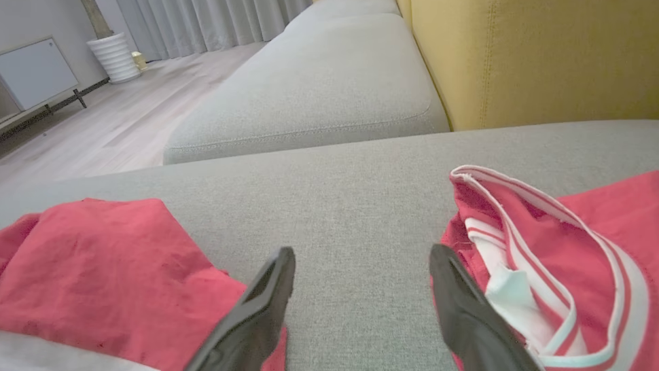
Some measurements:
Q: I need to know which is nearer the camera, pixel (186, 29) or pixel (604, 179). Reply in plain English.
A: Pixel (604, 179) is nearer the lens.
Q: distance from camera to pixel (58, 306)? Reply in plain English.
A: 18.7cm or so.
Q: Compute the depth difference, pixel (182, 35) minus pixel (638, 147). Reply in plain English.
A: Roughly 349.0cm farther from the camera.
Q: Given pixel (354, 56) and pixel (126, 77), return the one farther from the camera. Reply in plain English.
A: Probably pixel (126, 77).
